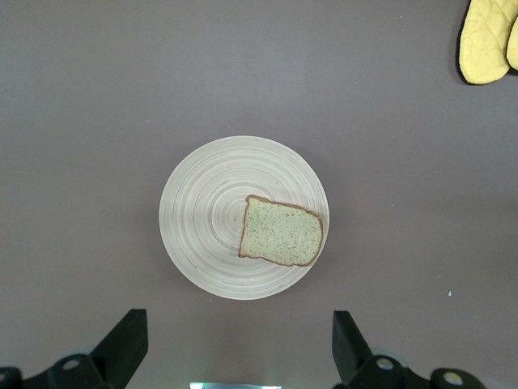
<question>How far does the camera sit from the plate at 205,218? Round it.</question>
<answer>57 centimeters</answer>
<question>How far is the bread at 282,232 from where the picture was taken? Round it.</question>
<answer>55 centimeters</answer>
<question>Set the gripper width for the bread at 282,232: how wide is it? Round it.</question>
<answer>14 centimeters</answer>
